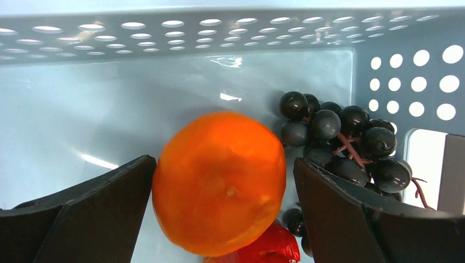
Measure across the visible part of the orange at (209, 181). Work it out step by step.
Physical span ≈ 6.9 cm
Edges: (157, 167), (281, 201)
Span in pixels = √((281 - 157)² + (201 - 167)²) = 129 px
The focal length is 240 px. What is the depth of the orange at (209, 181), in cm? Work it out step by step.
Distance from the camera = focal length · physical span / span in pixels = 240 · 6.9 / 129 = 12.8 cm
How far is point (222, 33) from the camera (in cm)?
11.5
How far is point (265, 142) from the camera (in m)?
0.125
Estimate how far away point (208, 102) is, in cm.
16.8
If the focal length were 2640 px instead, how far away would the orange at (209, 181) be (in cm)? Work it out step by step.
Distance from the camera = focal length · physical span / span in pixels = 2640 · 6.9 / 129 = 141.2 cm
